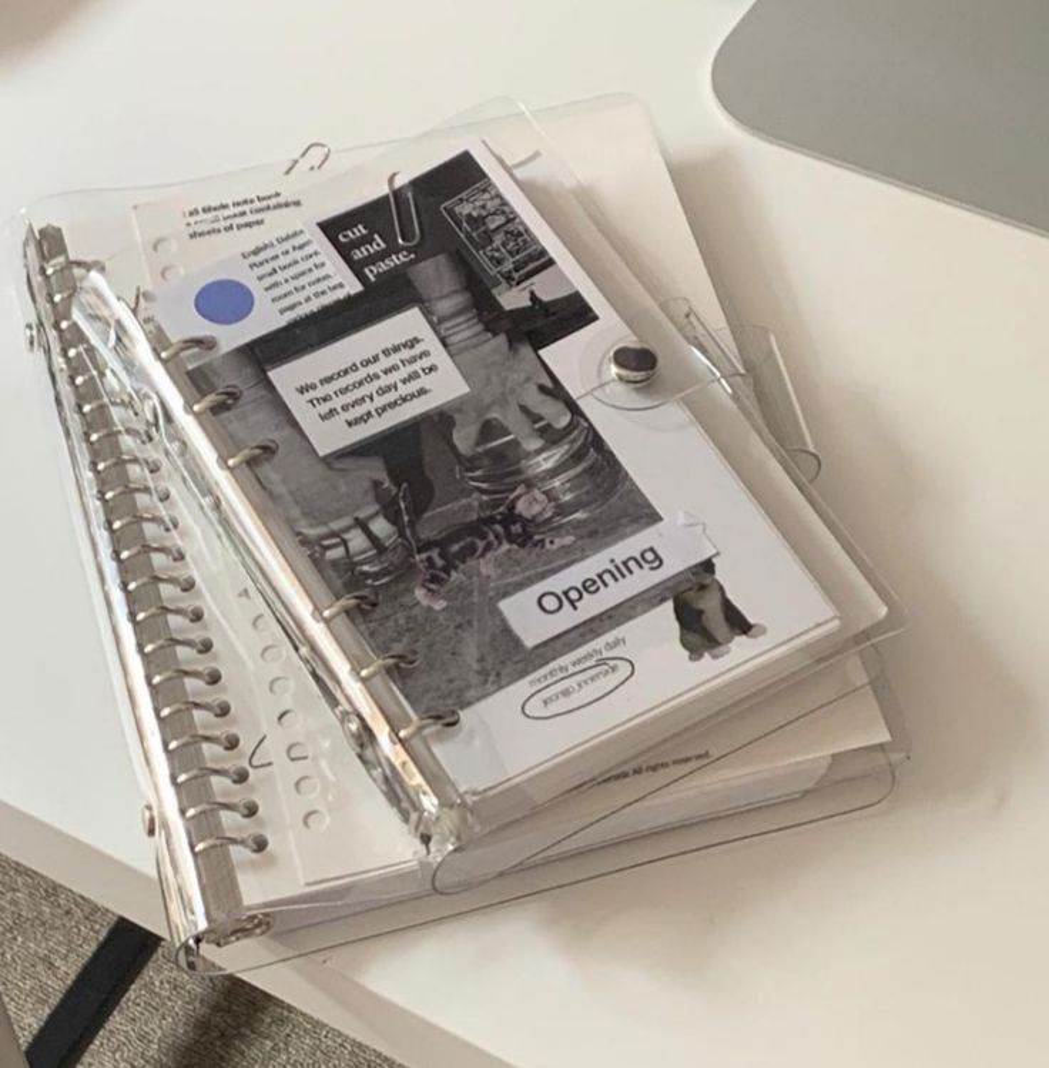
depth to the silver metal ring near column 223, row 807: 61.9 centimetres
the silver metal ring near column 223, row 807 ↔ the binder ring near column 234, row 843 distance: 1.1 centimetres
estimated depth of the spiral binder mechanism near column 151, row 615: 65.2 centimetres
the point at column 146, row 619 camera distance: 65.2 centimetres
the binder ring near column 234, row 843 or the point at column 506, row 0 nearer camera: the binder ring near column 234, row 843
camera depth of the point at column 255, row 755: 63.3 centimetres
